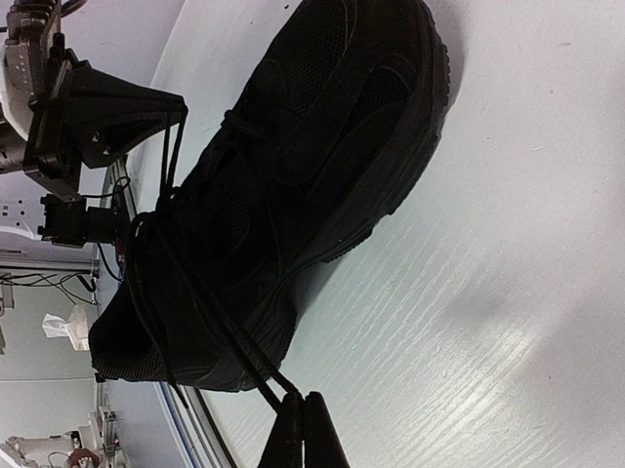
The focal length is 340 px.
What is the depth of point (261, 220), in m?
0.145
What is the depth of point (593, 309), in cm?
9.0
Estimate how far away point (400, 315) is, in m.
0.155
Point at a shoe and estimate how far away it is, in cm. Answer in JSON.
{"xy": [326, 140], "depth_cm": 12.4}
